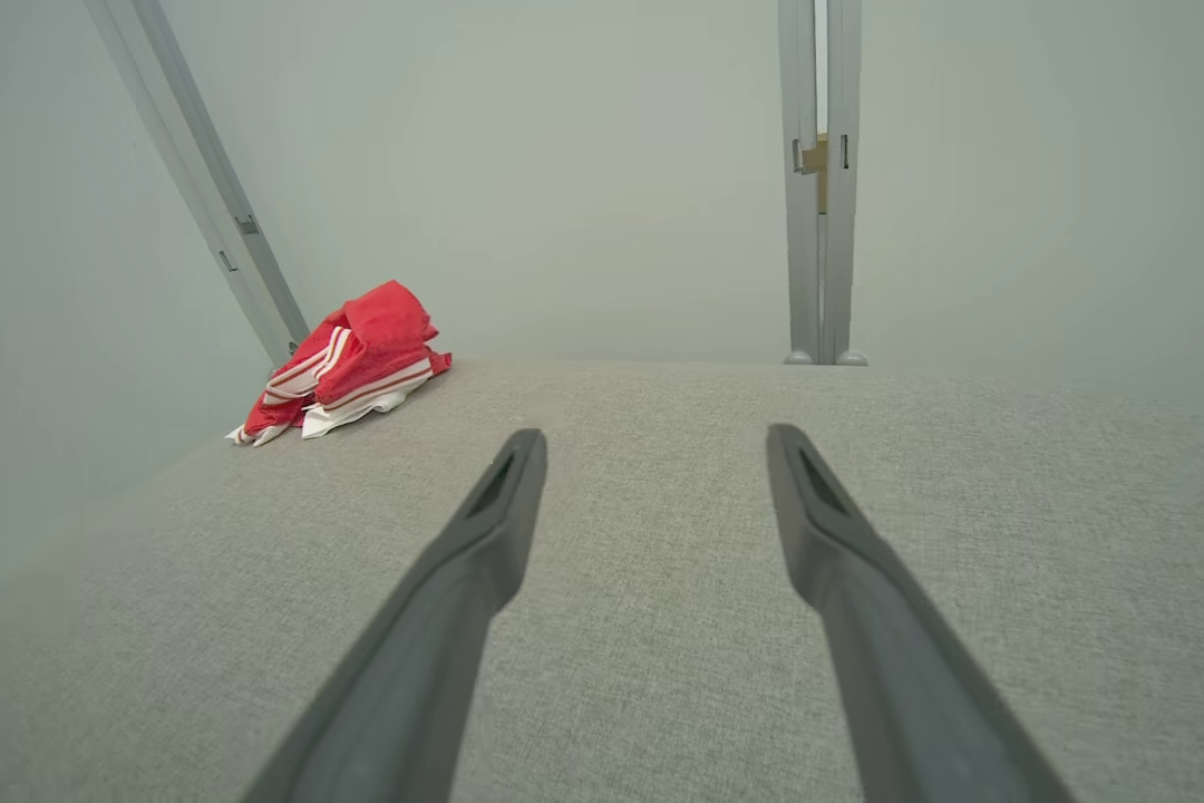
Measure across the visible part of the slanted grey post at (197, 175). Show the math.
Actual size ≈ 9.8 cm
Opposite edges: (176, 186), (229, 160)
Apparent size = √((229 − 176)² + (186 − 160)²) = 59 px
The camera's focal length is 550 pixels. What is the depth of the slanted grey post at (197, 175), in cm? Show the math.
Distance from the camera = focal length × actual size ÷ apparent size = 550 × 9.8 ÷ 59 = 91.4 cm
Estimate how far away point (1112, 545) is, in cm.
23.5
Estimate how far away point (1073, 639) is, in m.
0.20
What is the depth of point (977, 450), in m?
0.31
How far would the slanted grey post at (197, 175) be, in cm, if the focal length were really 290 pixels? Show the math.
Distance from the camera = focal length × actual size ÷ apparent size = 290 × 9.8 ÷ 59 = 48.2 cm
